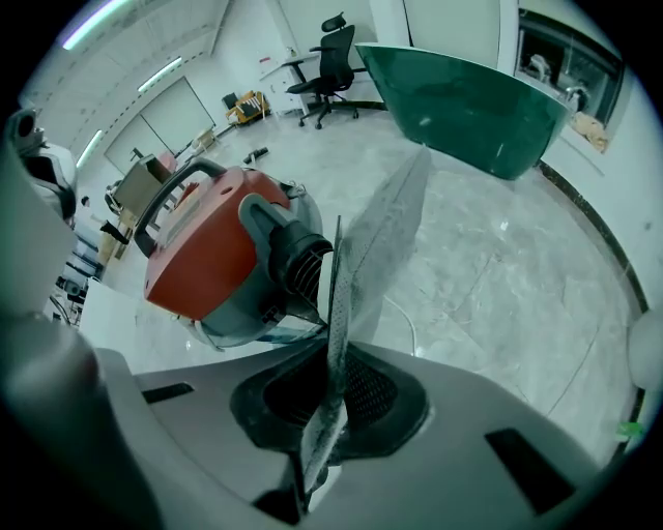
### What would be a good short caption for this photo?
Gripper beside a red and grey machine

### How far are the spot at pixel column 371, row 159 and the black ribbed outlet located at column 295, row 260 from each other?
0.952 metres

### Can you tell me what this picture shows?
A wide-angle view from a gripper shows a red and grey machine with a black handle on a shiny pale floor, with a dark green tub-like object and a black office chair in a bright room behind it.

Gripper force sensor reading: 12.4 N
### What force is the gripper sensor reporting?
The gripper force sensor reads 12.4 N.

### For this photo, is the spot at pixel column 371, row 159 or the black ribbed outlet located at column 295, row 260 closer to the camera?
the black ribbed outlet located at column 295, row 260

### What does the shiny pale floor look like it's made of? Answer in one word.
Marble

